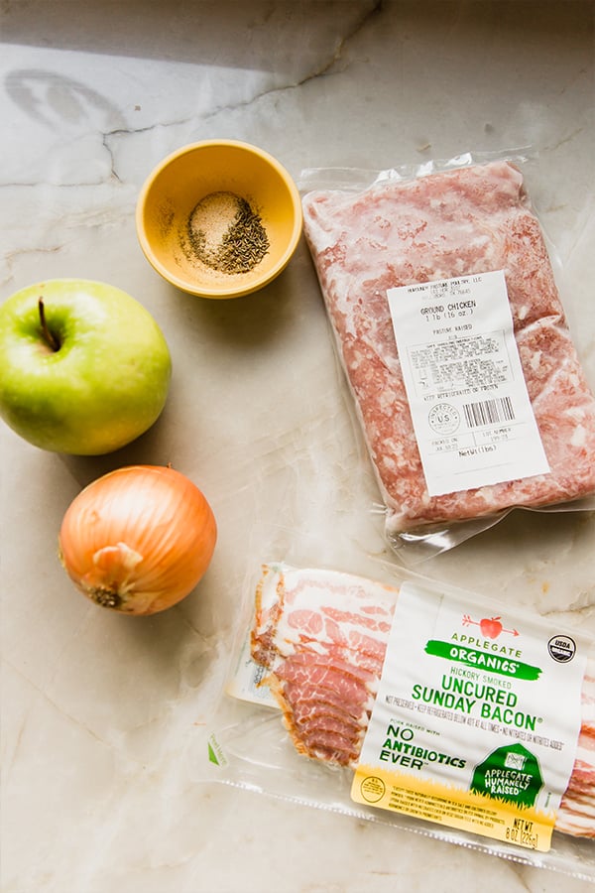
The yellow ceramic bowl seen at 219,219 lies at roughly 60.8 centimeters from the camera.
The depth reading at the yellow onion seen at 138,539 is 54.6 centimeters.
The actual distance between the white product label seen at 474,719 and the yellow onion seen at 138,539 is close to 19.0 centimeters.
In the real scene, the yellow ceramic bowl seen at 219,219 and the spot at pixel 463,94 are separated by 15.2 centimeters, point to point.
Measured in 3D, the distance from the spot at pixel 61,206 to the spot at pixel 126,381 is 13.1 centimeters.
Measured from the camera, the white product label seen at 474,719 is 57.1 centimeters away.
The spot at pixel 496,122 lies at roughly 62.6 centimeters from the camera.
